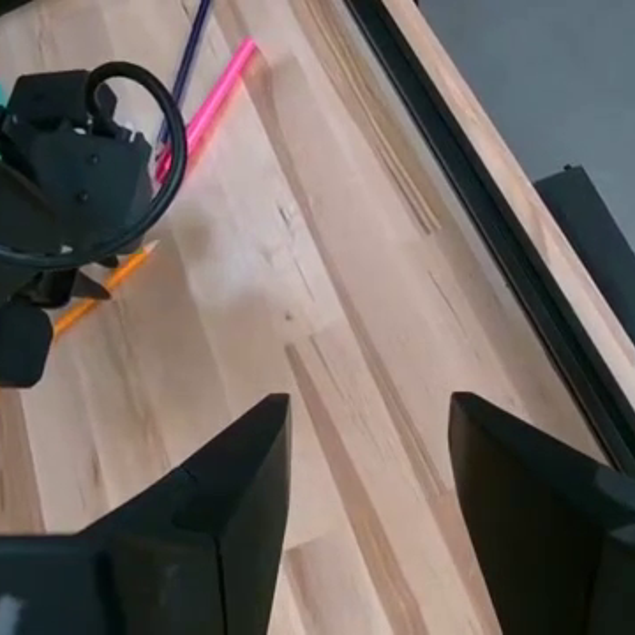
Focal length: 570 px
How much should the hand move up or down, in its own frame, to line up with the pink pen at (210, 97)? Shift 0.060 m up.
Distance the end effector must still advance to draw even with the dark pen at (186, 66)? 0.397 m more.
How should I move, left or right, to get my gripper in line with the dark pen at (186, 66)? The dark pen at (186, 66)? left.
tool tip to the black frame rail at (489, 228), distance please 0.281 m away.
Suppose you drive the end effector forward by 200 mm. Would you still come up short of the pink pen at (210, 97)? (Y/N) Y
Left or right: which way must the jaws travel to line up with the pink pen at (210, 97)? For the pink pen at (210, 97), it's left.
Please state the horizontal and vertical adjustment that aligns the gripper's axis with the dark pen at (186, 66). It's 0.119 m left and 0.084 m up.
